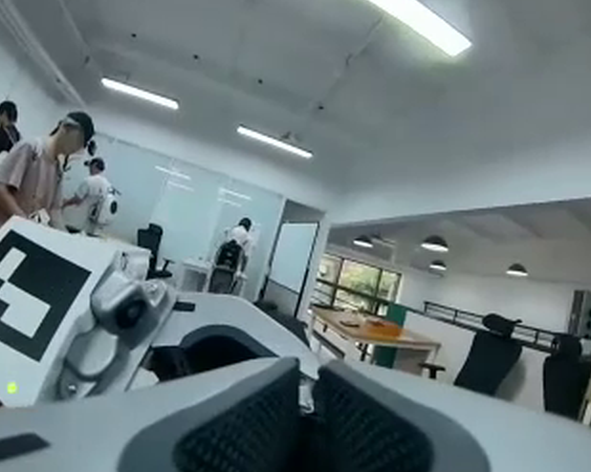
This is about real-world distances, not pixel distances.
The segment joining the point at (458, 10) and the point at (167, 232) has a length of 16.6 ft.
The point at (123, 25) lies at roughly 10.3 ft from the camera.
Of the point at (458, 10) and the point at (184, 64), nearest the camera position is the point at (458, 10).
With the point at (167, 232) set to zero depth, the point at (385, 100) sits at -4.4 ft.
